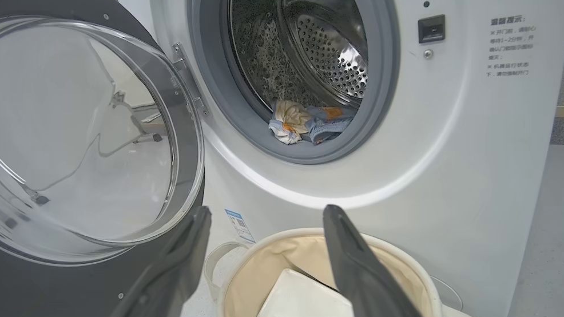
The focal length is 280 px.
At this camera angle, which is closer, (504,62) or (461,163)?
(504,62)

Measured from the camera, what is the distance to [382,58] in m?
0.312

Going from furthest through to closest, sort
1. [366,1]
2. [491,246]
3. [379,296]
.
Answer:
1. [491,246]
2. [366,1]
3. [379,296]

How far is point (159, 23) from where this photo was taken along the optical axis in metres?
0.486

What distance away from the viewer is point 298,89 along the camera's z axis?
0.760 meters

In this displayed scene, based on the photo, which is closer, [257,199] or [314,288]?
[314,288]

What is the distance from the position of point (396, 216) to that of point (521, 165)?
162 millimetres

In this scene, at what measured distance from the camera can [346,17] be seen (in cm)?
68.9

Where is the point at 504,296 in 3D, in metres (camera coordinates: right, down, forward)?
(0.292, 0.181, 0.367)

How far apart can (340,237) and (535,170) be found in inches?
11.27

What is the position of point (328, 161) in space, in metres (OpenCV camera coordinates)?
(0.072, 0.005, 0.449)

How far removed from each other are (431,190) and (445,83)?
0.127 meters

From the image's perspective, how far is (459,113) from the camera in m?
0.284

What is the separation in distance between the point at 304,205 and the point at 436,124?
0.268 meters

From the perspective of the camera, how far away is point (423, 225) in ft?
1.258

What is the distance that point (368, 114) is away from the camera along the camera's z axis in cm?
35.9

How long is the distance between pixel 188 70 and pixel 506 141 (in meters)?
0.479

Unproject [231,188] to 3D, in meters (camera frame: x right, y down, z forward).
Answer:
(-0.120, 0.072, 0.660)

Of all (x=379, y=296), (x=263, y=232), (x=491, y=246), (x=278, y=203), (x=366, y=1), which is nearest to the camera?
(x=379, y=296)

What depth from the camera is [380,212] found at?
1.362 feet

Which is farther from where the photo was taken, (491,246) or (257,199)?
(257,199)

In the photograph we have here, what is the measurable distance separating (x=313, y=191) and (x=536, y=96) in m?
0.332

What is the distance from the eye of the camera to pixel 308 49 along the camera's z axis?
2.547ft
